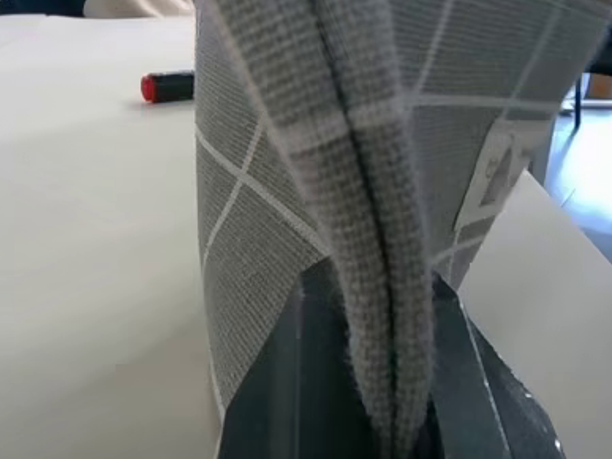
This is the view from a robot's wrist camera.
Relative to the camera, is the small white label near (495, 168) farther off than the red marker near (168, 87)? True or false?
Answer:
false
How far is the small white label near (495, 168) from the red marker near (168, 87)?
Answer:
I get 316mm.
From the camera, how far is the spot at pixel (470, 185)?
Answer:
Somewhere near 132mm.
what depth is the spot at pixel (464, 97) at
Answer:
Estimated at 117mm.
